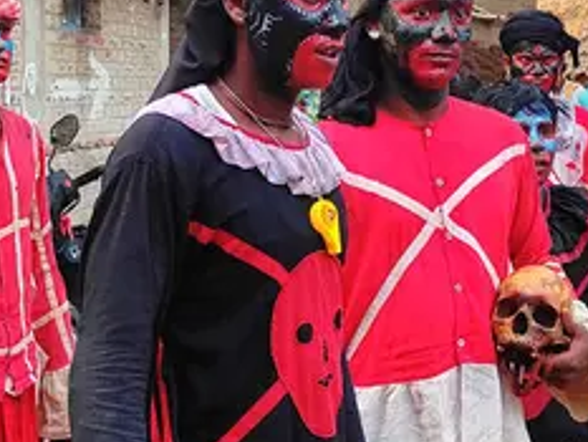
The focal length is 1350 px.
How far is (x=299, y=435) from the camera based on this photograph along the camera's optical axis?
2.30 metres

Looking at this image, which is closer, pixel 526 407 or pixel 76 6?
pixel 526 407

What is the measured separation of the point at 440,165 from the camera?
10.4 feet

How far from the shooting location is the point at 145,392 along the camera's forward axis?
84.1 inches

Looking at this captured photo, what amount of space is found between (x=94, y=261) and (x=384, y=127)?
1.18 metres

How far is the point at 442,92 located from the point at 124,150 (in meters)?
1.19

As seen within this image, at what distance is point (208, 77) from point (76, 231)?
4.13 m

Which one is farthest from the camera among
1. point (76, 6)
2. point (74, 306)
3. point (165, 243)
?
point (76, 6)

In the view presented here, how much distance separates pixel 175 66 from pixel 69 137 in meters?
3.79

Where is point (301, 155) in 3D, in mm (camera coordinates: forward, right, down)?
(2403, 14, -115)

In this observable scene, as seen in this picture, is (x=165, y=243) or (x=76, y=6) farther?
(x=76, y=6)

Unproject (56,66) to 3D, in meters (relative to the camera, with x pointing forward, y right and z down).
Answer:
(11.17, -1.91, -1.24)

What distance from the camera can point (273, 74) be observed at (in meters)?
2.40

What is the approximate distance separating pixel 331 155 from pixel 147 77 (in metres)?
10.9

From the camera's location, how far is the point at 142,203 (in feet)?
7.10

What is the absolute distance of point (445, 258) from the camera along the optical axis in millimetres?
3112

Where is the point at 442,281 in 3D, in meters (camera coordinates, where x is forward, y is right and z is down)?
(3.09, 0.34, 0.14)

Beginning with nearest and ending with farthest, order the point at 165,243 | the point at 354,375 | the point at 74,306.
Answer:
1. the point at 165,243
2. the point at 354,375
3. the point at 74,306

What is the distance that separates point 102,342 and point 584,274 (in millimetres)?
2140

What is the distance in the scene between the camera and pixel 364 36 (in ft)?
10.7

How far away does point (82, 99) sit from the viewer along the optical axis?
11746mm

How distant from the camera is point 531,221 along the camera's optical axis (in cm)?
330

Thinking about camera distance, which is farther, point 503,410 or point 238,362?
point 503,410
